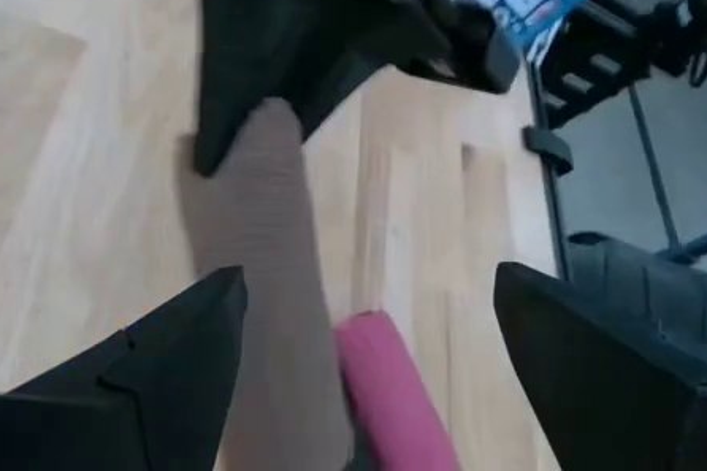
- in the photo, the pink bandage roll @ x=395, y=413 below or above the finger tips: Below.
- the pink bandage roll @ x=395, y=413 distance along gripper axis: 11.3 cm.
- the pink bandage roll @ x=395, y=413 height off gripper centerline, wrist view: 14.3 cm down.
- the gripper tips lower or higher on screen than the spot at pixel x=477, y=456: Higher.
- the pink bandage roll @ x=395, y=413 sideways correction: 2.6 cm to the right.
